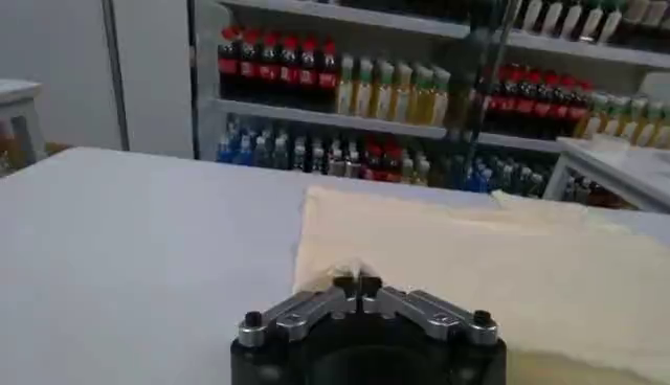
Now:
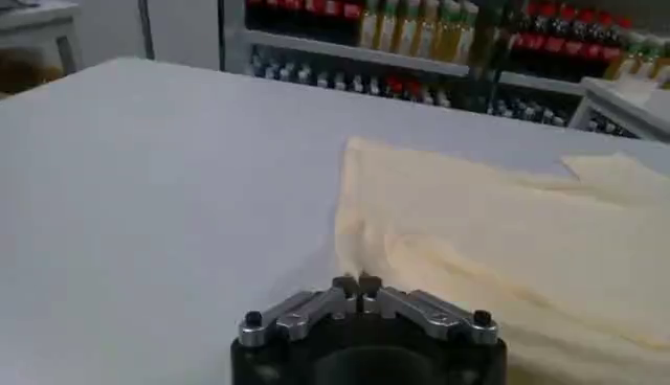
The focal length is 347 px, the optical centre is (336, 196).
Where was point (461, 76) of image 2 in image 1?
[438, 138]
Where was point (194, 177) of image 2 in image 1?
[136, 324]
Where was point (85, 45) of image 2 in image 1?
[55, 115]
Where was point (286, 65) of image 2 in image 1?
[263, 132]
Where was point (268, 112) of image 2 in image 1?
[238, 210]
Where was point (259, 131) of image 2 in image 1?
[225, 239]
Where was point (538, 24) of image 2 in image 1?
[508, 88]
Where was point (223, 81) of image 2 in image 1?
[186, 166]
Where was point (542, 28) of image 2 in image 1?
[512, 92]
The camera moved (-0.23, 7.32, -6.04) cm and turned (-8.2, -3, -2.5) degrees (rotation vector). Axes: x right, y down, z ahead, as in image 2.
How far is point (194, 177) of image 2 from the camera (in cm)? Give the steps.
Same point in image 1: (136, 324)
Lens distortion: small
With the camera's turn undone = (136, 324) rotated by (8.2, 3, 2.5) degrees = (163, 260)
Parallax in y = 260 − 177 = 83 px
Pixels from centre = 260 − 196 = 64 px
Depth = (focal length × move down − pixels from centre × move ahead) / parallax = (347 × 7.32 − 64 × (-6.04)) / 83 = (2540.04 − (-386.56)) / 83 = 2926.6 / 83 = 35.3 cm
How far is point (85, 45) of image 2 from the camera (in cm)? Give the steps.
Same point in image 1: (55, 115)
Lens distortion: small
With the camera's turn undone = (55, 115) rotated by (8.2, 3, 2.5) degrees = (77, 53)
Parallax in x = 77 − 85 = -8 px, too small to triangulate
Estimated depth ≈ 194.4 cm
